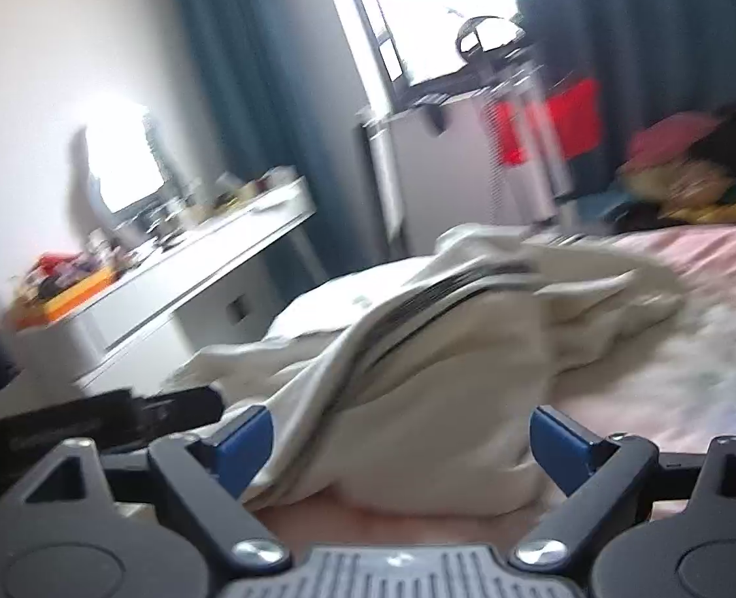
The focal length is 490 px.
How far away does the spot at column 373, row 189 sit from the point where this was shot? That's 44.5in.
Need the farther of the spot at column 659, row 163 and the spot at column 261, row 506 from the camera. The spot at column 659, row 163 is deeper.
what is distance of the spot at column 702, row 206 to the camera It's roughly 37.6in from the lens.
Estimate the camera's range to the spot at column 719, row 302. I'd say 17.0in.
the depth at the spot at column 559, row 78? 45.0in or so.
